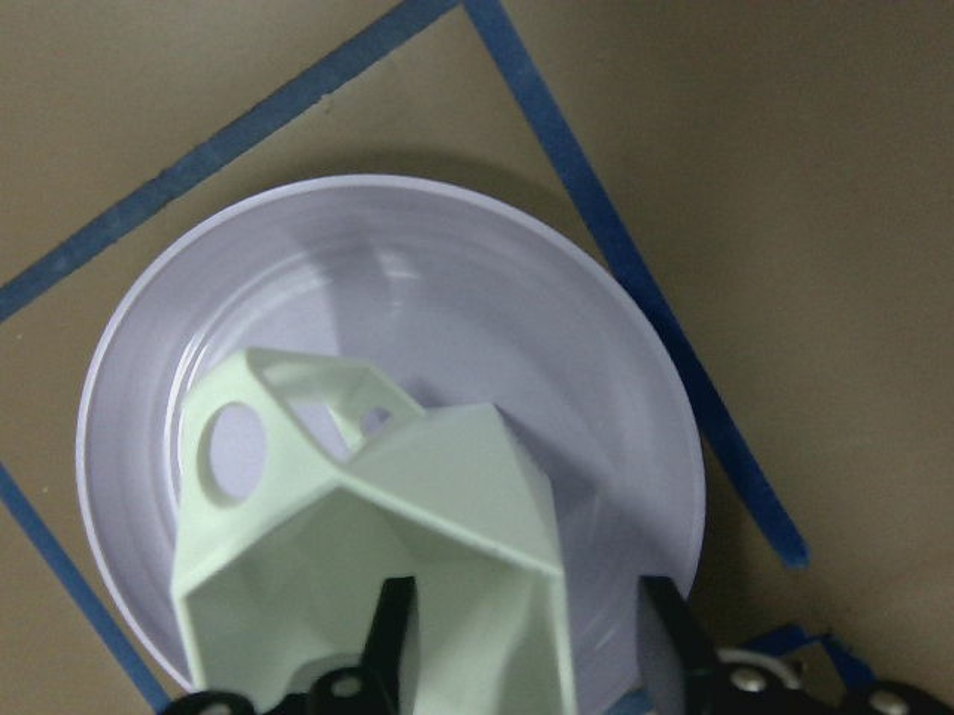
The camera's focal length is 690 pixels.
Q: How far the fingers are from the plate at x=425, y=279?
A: 105 millimetres
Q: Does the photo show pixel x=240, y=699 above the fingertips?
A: no
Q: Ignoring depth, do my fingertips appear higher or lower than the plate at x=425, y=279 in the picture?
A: lower
